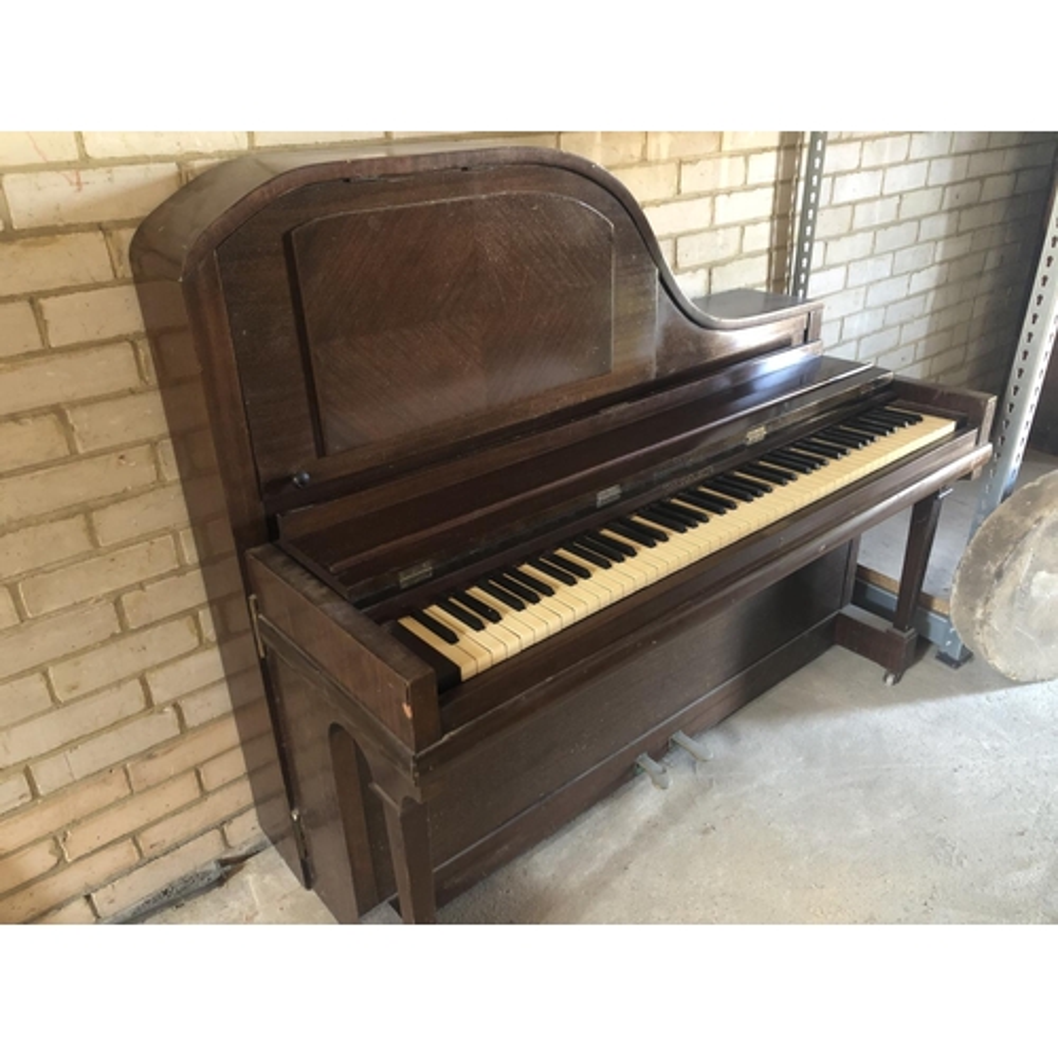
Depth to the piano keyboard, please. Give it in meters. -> 2.33 m.
